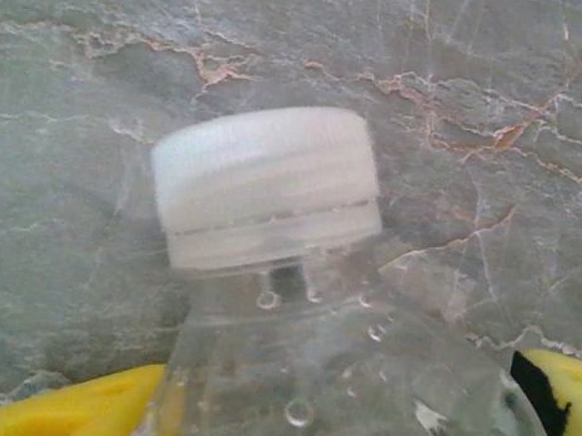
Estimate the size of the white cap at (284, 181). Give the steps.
Real size ≈ 3.9 cm
Edges: (158, 203), (375, 167)
Size in the image = √((375 − 158)² + (203 − 167)²) = 220 px
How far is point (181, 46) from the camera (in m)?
0.101
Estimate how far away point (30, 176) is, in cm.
9.3
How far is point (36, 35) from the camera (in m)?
0.095
